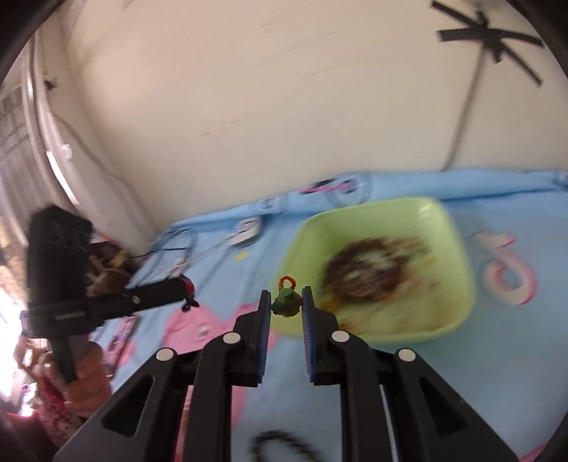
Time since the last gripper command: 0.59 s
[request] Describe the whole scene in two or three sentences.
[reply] Two black gripper fingers are in the foreground, with a small green charm on a red cord between their tips. Behind them, a pale green container with brown beaded items inside sits on a blue patterned sheet. Another black gripper is visible on the left, in front of a pale wall.
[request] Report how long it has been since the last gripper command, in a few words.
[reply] 0.59 s
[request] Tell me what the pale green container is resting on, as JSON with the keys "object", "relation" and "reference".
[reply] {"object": "pale green container", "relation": "on", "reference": "blue patterned sheet"}
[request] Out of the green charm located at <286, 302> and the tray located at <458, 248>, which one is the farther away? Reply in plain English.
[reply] The tray lies farther out.
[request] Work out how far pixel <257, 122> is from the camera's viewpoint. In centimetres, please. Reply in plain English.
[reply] That's 34.3 cm.
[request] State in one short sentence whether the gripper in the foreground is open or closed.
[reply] It is mostly closed, with only a narrow gap between its fingertips.
